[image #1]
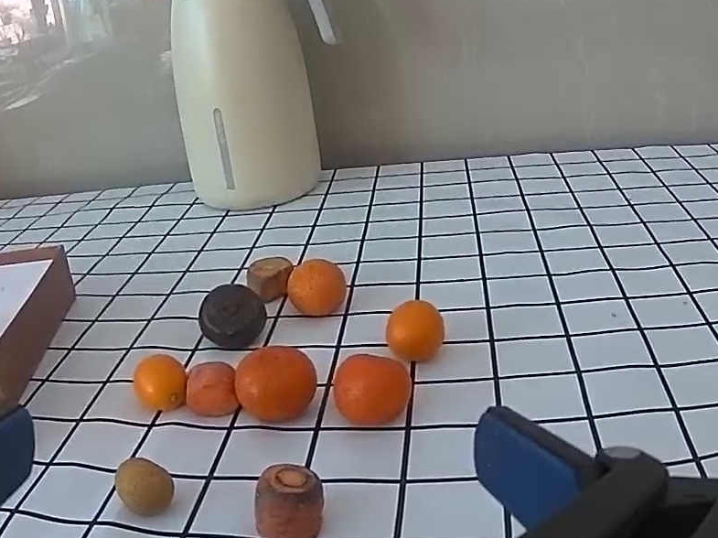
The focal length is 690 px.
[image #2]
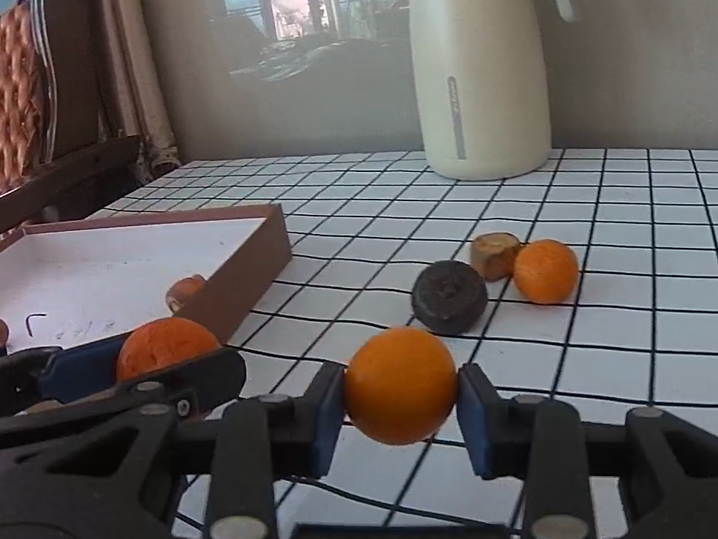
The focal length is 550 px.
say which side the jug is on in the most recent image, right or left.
Right
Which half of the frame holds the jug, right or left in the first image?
Left
